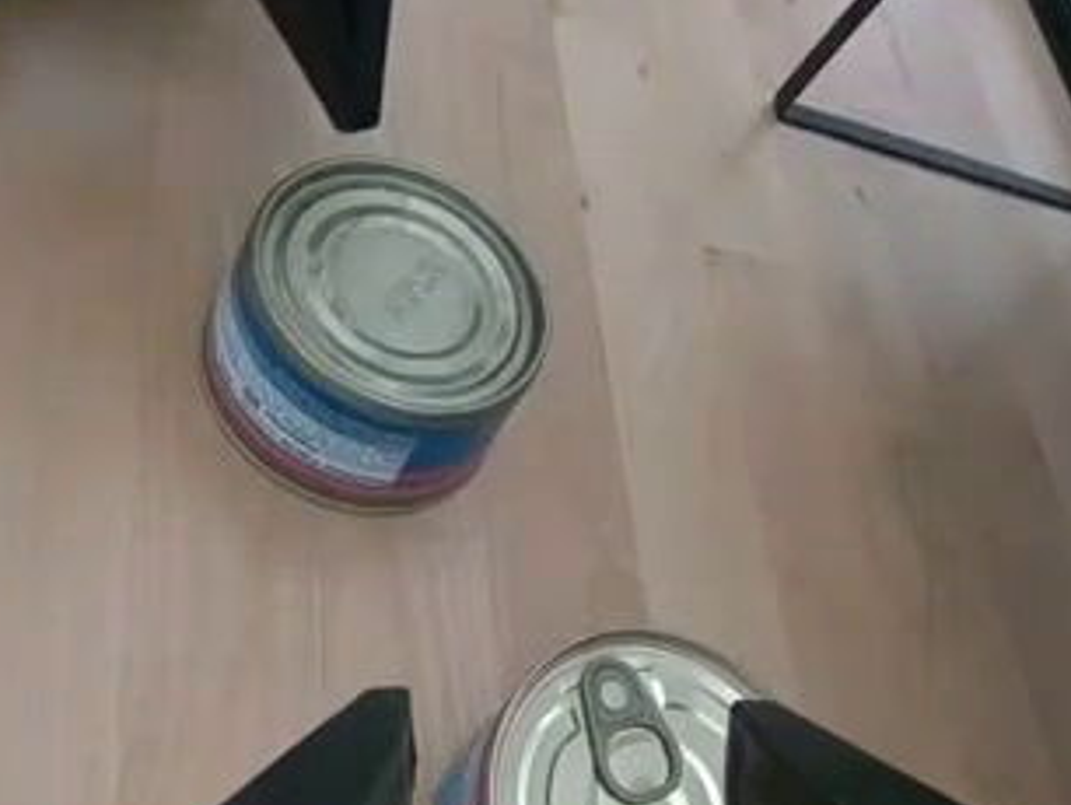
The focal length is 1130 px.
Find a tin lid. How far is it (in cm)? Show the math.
Pixel: (393, 285)
Opposite edges: (288, 181), (508, 402)
Span in pixels = sqrt((508 - 288)**2 + (402 - 181)**2) = 312 px
Physical span ~ 7.7 cm
Depth = focal length * physical span / span in pixels = 1130 * 7.7 / 312 = 27.9 cm
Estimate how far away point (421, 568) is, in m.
0.297
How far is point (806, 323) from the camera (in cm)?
40.6
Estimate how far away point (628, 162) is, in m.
0.407
